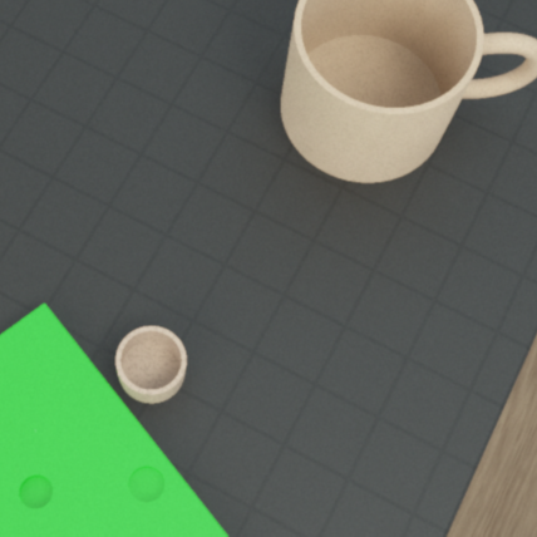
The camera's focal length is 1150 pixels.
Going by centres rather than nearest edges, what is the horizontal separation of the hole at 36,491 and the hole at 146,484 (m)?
0.052 m
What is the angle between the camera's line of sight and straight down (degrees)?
21 deg
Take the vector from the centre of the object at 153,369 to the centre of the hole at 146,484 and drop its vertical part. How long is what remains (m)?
0.058 m
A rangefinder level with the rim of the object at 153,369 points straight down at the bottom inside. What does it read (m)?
0.016 m
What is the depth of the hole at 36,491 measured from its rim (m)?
0.006 m
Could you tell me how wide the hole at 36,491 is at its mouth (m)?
0.016 m
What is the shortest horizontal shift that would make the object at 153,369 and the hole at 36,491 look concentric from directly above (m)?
0.081 m
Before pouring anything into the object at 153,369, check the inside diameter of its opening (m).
0.029 m
